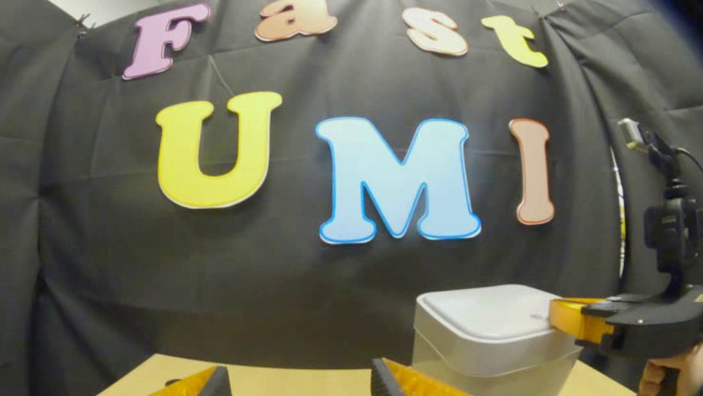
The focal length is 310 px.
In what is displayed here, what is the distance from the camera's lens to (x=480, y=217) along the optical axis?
717mm

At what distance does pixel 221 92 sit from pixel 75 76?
669mm

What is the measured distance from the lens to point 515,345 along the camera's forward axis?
264 millimetres

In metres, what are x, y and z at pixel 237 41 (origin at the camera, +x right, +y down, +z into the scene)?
(-0.315, -0.558, 0.773)

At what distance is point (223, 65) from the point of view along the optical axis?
759mm

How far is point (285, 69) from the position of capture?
77.9 cm

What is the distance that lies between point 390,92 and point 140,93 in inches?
28.67

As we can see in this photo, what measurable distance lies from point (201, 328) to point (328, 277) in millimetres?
379

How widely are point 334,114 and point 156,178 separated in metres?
0.504

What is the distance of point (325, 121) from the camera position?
0.736 metres

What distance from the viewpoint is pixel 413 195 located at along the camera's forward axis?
715 millimetres

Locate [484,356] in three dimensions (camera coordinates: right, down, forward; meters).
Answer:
(0.153, 0.183, 0.266)

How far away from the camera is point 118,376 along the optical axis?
60.5cm

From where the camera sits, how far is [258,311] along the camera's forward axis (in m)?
0.683

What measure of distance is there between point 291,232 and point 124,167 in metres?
0.527

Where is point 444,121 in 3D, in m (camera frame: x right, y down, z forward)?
(0.246, -0.226, 0.745)

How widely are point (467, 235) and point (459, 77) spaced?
0.488 m

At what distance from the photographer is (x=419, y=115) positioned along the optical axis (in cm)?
76.5
